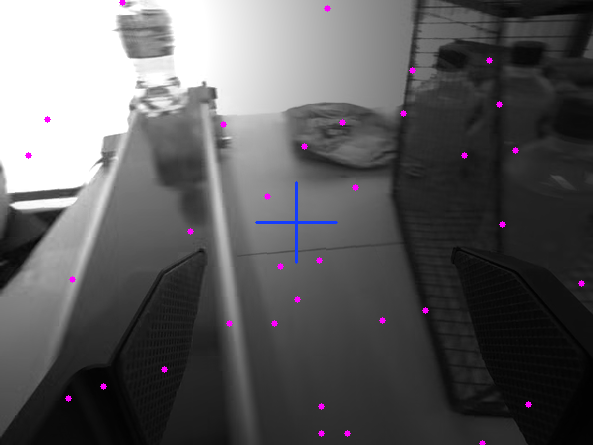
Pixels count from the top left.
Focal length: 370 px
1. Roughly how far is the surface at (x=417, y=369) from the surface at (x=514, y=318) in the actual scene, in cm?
18.4cm
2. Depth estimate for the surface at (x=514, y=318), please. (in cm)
7.6cm
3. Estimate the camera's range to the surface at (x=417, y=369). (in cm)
23.9cm
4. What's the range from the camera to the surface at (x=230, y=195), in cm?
42.7cm
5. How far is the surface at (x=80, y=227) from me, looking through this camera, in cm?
37.5cm
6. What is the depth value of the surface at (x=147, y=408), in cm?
6.6cm
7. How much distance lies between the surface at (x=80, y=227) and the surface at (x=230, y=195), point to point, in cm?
16.0cm
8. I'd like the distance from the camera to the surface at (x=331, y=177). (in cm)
45.6cm
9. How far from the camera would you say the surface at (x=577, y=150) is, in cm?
19.5cm
